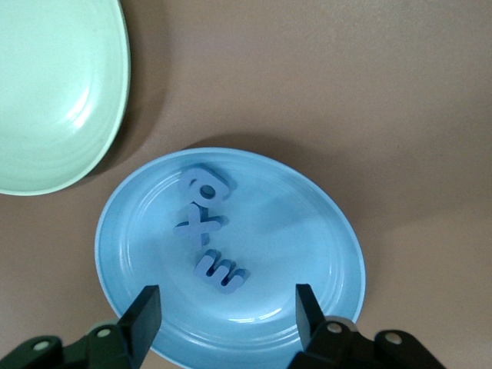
Operator: Along the hand's own axes, what displacement gets it to the blue plate at (284, 234), in cm?
Robot: 3.8 cm right, 1.8 cm up and 5.5 cm forward
Operator: is the gripper right of the blue plus-shaped letter at (197, 230)
Yes or no?
Robot: yes
Operator: In this picture, how far from the camera is the blue plus-shaped letter at (197, 230), in cm?
Robot: 22.3 cm
